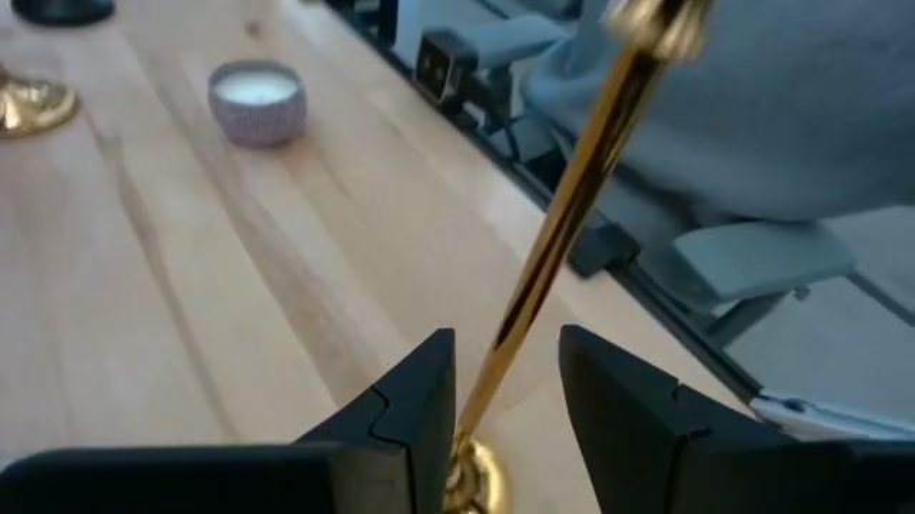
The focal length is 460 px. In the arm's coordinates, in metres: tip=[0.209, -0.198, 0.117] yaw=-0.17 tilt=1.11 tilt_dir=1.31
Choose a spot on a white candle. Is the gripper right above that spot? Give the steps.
White candle: pixel (249, 86)
Spot straight below the gripper: (430, 498)
Gap right in the image ≈ -0.144 m
Gap up in the image ≈ 0.242 m
Image right, in the arm's axes = (cos(yaw), sin(yaw)) = (cos(-0.17), sin(-0.17)) = (0.986, -0.169)
Image up, in the arm's axes = (-sin(yaw), cos(yaw)) = (0.169, 0.986)
Move = gap right × image right + gap up × image up = -0.144 × (0.986, -0.169) + 0.242 × (0.169, 0.986) = (-0.101, 0.263) m
Target = tip + move = (0.209, -0.198) + (-0.101, 0.263) = (0.108, 0.065) m
Distance to move = √((-0.101)² + 0.263²) = 0.282 m
Lined up (within 0.02 m)? 0.282 ≥ 0.02, so no
